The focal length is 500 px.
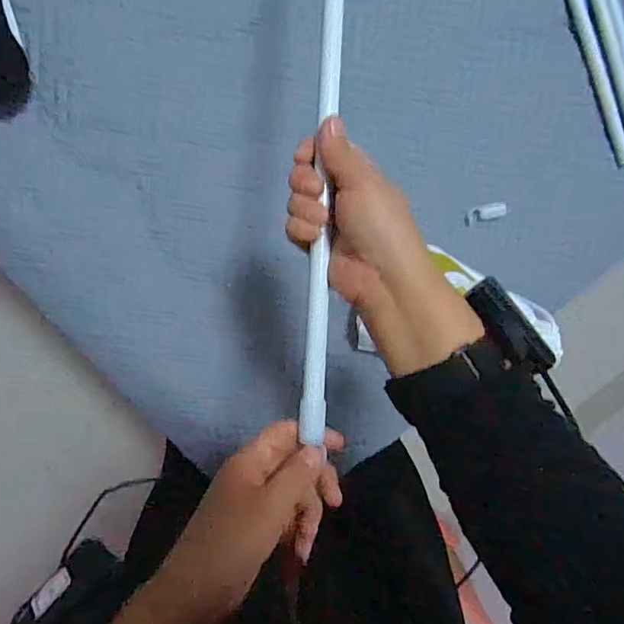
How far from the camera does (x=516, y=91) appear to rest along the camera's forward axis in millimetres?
620

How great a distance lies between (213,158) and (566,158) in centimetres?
45.6

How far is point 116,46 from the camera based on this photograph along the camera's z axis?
56.2 cm

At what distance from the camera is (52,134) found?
56.7cm

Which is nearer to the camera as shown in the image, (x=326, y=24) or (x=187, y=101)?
(x=326, y=24)

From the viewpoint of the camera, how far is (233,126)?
1.931 feet

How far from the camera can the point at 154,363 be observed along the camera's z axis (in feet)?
2.10

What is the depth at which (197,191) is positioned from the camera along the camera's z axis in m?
0.60

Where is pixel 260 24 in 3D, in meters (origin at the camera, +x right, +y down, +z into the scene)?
(-0.059, -0.333, 0.566)

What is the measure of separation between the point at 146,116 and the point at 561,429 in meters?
0.53

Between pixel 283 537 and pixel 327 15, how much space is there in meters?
0.35

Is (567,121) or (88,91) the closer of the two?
(88,91)

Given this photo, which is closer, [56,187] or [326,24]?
[326,24]

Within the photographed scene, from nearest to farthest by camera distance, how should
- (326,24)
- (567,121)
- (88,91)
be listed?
1. (326,24)
2. (88,91)
3. (567,121)

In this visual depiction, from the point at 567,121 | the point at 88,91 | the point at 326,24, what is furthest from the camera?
the point at 567,121

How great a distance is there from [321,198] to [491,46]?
0.42 m

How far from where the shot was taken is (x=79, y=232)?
1.935ft

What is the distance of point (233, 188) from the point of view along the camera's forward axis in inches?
23.89

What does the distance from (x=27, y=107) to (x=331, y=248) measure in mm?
441

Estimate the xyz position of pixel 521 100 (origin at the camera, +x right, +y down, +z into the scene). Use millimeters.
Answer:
(268, -271, 623)

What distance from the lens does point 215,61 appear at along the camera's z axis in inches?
22.84

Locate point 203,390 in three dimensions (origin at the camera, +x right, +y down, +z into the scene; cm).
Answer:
(-13.9, 10.0, 64.7)

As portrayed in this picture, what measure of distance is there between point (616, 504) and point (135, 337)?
52.8cm
